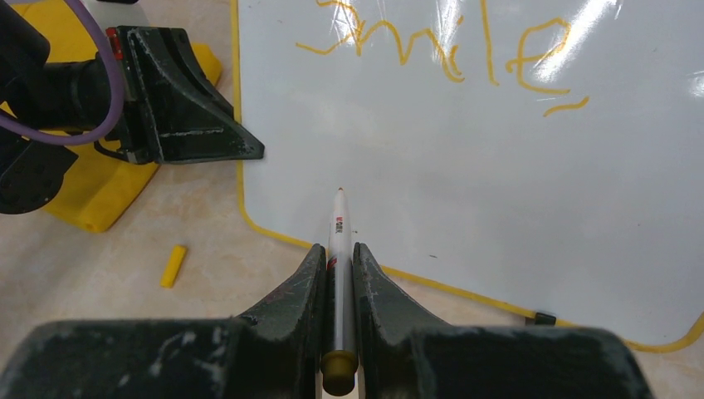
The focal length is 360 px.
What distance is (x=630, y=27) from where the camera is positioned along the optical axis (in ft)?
0.588

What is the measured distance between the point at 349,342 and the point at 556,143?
18.2 cm

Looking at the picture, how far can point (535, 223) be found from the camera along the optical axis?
0.768ft

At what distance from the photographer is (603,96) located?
19.4cm

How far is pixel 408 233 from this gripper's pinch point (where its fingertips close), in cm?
13.1

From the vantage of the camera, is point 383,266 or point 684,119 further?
point 383,266

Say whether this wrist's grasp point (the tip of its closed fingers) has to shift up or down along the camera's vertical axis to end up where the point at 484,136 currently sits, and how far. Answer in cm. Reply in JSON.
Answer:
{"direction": "up", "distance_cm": 6.1}

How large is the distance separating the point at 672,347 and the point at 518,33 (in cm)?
23.0

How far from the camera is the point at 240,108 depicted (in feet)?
0.914

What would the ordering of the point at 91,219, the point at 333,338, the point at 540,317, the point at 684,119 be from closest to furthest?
the point at 333,338 < the point at 684,119 < the point at 540,317 < the point at 91,219

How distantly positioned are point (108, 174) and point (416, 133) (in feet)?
1.057

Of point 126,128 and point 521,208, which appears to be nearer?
point 521,208

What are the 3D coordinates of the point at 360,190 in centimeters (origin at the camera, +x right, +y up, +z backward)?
(0.6, 0.8, -27.1)

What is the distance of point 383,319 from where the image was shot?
7.5cm

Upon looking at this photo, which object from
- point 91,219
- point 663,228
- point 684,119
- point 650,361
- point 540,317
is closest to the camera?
point 684,119

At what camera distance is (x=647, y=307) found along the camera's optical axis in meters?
0.232

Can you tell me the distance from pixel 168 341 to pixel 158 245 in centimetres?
37.2

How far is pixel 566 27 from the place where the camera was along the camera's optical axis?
7.40 inches

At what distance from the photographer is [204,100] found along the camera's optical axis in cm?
27.5

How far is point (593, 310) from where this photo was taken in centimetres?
24.5

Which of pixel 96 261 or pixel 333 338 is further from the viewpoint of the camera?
pixel 96 261

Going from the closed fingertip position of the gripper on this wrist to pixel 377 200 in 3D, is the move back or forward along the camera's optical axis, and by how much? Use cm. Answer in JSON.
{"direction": "forward", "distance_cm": 12.1}

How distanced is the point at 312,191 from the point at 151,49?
155mm

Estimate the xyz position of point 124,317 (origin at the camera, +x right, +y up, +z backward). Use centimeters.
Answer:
(-21.1, -10.7, -32.9)

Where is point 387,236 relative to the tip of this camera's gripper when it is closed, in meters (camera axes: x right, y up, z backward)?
(0.031, -0.006, -0.130)

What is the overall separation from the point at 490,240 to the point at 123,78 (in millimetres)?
283

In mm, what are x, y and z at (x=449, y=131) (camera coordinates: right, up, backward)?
(62, 45, -230)
